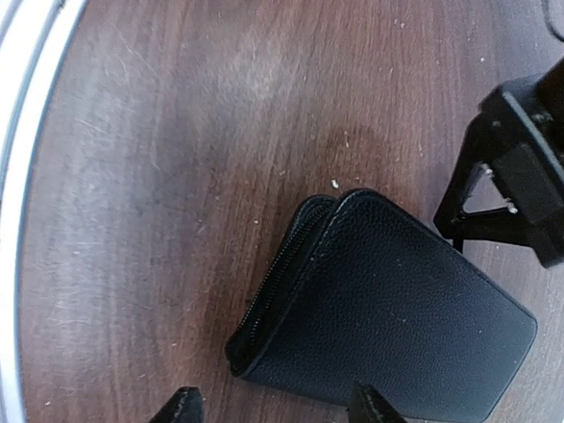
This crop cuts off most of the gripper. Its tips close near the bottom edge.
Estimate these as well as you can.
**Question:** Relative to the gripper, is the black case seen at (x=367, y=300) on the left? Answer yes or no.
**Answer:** no

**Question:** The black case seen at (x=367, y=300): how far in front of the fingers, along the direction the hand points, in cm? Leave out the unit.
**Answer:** 5.5

